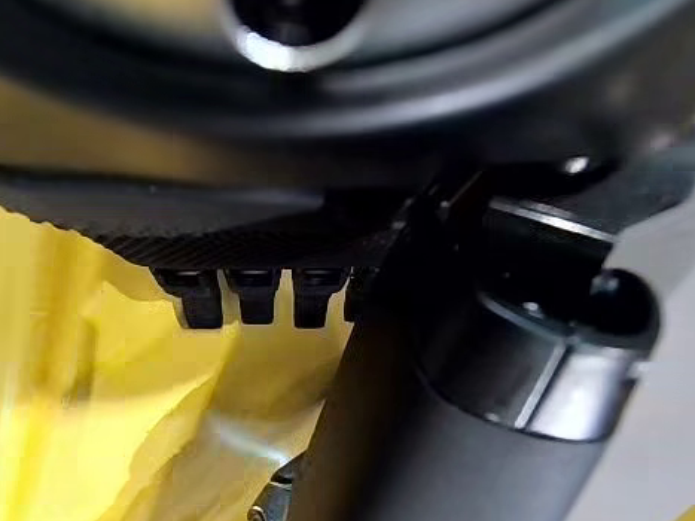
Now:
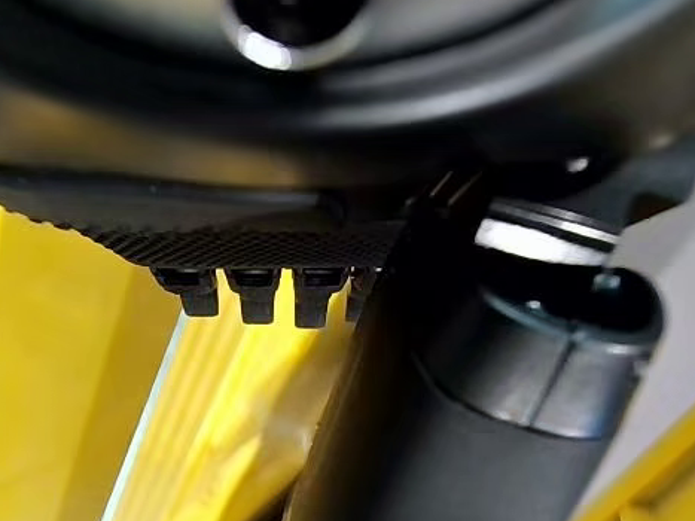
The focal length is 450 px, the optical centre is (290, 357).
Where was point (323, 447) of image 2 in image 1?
on the gripper
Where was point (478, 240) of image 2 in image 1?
moved
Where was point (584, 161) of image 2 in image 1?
on the gripper
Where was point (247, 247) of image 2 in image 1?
on the gripper
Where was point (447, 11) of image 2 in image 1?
on the gripper
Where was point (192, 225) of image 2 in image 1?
on the gripper
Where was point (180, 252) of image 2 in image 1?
on the gripper
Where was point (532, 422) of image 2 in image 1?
on the gripper
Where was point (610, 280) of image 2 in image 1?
on the gripper
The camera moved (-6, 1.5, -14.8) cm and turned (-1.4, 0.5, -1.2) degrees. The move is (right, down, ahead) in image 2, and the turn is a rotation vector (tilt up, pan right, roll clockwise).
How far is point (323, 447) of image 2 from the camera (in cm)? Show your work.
In image 1: it moves with the camera, so can't triangulate
Depth by eye ≈ 7.1 cm
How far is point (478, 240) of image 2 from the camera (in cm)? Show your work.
In image 1: it moved, so can't triangulate
Depth by eye ≈ 5.1 cm
